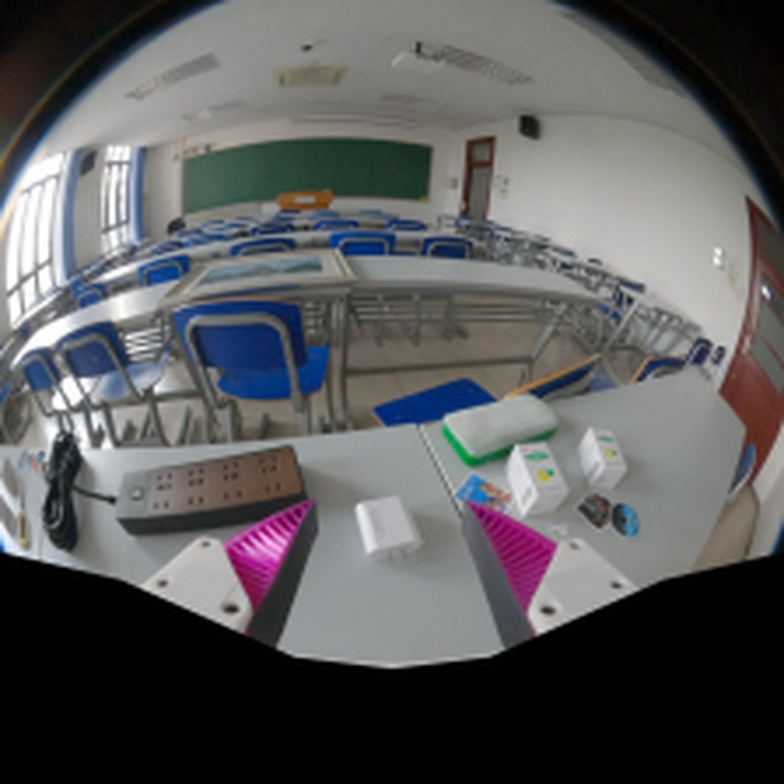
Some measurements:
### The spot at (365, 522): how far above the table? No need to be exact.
1 in.

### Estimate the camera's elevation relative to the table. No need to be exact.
11 in.

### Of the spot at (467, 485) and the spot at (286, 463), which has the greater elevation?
The spot at (286, 463).

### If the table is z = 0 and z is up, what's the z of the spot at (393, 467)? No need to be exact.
0 in.

